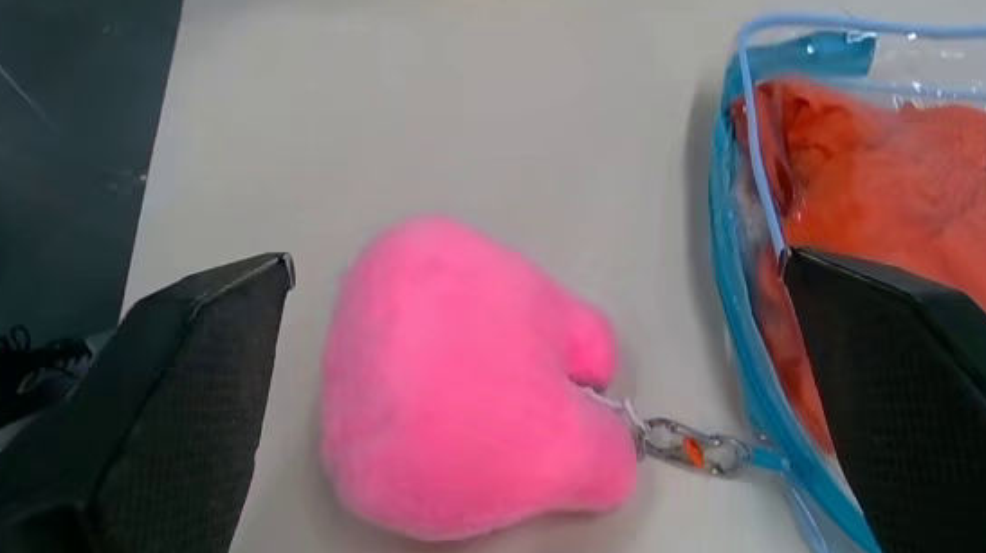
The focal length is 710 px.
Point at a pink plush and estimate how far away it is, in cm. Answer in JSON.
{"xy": [462, 426], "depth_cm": 16.7}
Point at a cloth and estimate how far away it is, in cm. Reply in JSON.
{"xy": [967, 197], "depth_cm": 25.0}
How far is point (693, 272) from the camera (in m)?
0.262
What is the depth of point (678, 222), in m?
0.281
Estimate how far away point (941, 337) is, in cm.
6.9
